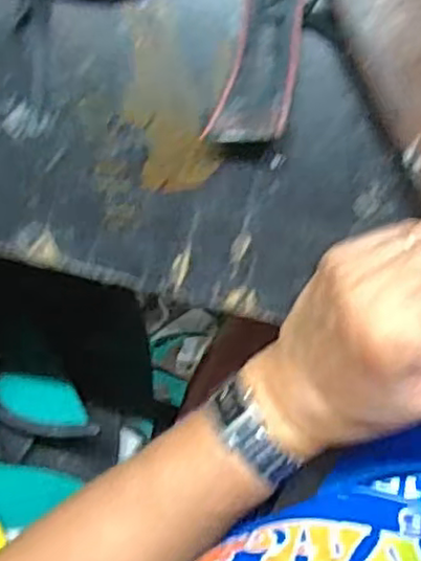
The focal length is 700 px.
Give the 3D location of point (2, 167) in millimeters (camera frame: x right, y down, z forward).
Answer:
(-101, -56, 348)

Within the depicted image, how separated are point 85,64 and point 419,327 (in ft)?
0.660

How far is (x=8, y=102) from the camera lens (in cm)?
34.4

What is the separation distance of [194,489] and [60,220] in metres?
0.142

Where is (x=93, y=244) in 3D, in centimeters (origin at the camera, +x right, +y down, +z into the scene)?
(-5.7, -1.8, 34.7)

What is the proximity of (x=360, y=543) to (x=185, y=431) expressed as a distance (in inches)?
4.38

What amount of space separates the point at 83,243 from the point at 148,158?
5.2cm

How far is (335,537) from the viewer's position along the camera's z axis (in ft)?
0.855

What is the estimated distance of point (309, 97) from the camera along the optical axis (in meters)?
0.332

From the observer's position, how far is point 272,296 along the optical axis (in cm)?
34.4

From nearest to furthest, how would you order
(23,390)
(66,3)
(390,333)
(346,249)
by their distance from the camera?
(390,333) → (346,249) → (66,3) → (23,390)

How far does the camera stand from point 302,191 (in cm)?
33.7

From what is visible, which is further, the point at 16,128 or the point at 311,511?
the point at 16,128

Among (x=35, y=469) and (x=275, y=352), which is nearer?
(x=275, y=352)

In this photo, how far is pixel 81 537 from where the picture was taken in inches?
13.19

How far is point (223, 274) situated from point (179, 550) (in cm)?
12.6

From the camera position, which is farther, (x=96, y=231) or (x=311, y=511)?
(x=96, y=231)

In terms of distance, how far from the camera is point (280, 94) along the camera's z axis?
31.9 centimetres

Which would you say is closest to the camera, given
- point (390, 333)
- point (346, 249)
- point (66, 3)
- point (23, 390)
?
point (390, 333)

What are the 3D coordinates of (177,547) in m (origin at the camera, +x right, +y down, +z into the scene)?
(-0.014, 0.119, 0.328)

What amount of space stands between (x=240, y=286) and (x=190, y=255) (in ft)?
0.094

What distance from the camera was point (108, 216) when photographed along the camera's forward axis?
34.4cm

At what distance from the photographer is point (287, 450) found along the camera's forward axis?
32.5 centimetres
